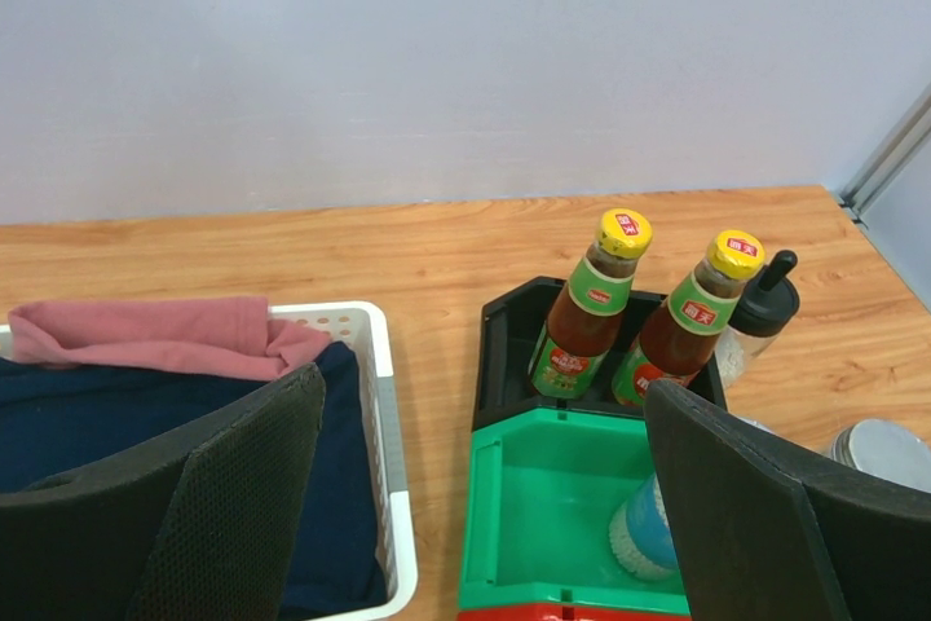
**What lateral offset do the fingertips have to make up to be aligned with the sauce bottle at (x=577, y=339)?
(A) left: 6 centimeters
(B) right: 6 centimeters**
B

**What lateral offset do the fingertips have to make up to be aligned with the jar lid at (x=888, y=452)?
(A) left: 23 centimeters
(B) right: 23 centimeters**
B

**How much approach distance remains between the fingertips and the jar lid at (x=888, y=452)?
(A) 11 centimeters
(B) 6 centimeters**
B

**30 centimeters forward along the gripper axis — would that still leave it short of the sauce bottle at (x=577, y=339)?
(A) Yes
(B) No**
B

